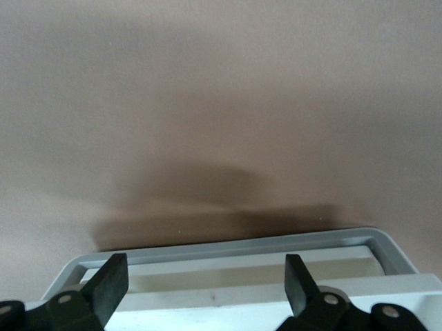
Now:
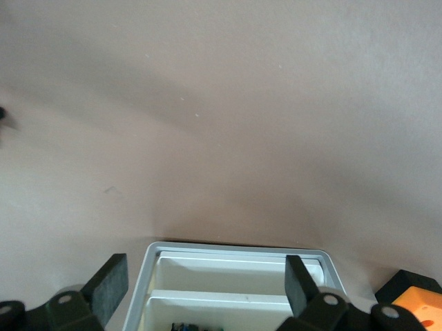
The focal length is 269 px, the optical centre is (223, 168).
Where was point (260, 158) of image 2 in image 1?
[196, 51]
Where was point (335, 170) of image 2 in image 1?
[361, 39]
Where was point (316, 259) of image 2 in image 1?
[363, 244]
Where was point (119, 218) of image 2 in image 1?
[17, 225]
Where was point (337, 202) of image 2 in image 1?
[381, 117]
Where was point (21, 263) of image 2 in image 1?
out of view
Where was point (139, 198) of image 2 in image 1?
[27, 184]
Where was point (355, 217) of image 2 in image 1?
[428, 144]
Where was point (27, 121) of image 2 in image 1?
out of view
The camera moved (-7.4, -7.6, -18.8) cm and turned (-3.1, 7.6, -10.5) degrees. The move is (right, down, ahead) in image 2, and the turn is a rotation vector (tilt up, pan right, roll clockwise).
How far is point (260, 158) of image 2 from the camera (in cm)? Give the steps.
Same point in image 1: (196, 51)
Lens distortion: small
Corrected for the turn = (196, 51) rotated by (3.1, -7.6, 10.5) degrees = (183, 25)
Shift in y = 25 − 158 = -133 px
Pixels from centre = 25 − 168 = -143 px
Depth = (focal length × move down − pixels from centre × move ahead) / shift = (269 × (-7.6) − (-143) × (-18.8)) / (-133) = (-2044.4 − 2688.4) / (-133) = -4732.8 / (-133) = 35.6 cm
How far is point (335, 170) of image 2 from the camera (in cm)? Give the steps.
Same point in image 1: (361, 39)
Lens distortion: small
Corrected for the turn = (361, 39) rotated by (3.1, -7.6, 10.5) degrees = (343, 53)
Shift in y = 53 − 170 = -117 px
Pixels from centre = 53 − 168 = -115 px
Depth = (focal length × move down − pixels from centre × move ahead) / shift = (269 × (-7.6) − (-115) × (-18.8)) / (-117) = (-2044.4 − 2162) / (-117) = -4206.4 / (-117) = 36.0 cm
